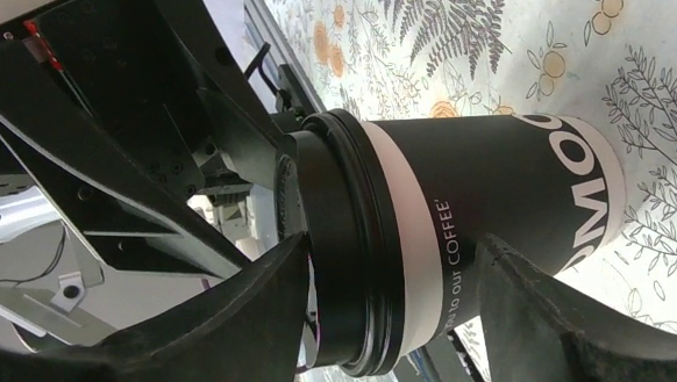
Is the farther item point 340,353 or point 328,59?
point 328,59

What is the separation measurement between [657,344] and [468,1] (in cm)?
22.5

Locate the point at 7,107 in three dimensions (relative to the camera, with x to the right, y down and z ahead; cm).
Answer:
(-10.3, -2.7, 16.9)

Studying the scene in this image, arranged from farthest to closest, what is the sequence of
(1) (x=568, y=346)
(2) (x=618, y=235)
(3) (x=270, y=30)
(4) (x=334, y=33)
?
(3) (x=270, y=30) → (4) (x=334, y=33) → (2) (x=618, y=235) → (1) (x=568, y=346)

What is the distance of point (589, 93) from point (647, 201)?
4.8 centimetres

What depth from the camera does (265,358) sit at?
0.100 meters

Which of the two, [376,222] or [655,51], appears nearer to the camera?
[376,222]

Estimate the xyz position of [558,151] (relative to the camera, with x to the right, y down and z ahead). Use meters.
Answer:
(0.079, -0.014, 0.173)

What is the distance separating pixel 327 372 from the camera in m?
0.691

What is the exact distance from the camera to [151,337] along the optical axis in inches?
3.06

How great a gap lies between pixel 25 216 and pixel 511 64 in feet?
1.484

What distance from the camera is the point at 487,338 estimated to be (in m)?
0.122

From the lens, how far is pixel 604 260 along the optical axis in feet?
0.658

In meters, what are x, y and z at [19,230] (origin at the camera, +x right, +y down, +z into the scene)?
(-0.295, 0.036, 0.502)

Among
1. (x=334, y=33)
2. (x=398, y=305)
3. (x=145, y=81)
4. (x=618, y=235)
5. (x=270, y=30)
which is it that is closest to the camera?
(x=398, y=305)

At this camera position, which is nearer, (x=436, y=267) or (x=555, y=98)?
(x=436, y=267)

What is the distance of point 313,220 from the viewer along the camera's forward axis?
0.139 m

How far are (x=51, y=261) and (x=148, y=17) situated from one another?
0.842 meters

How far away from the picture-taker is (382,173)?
14.5cm

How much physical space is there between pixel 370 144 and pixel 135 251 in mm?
119

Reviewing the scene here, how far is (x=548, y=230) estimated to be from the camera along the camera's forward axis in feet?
0.533

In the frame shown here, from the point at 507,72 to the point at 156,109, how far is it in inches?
6.35

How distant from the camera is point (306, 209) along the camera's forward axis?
0.140m
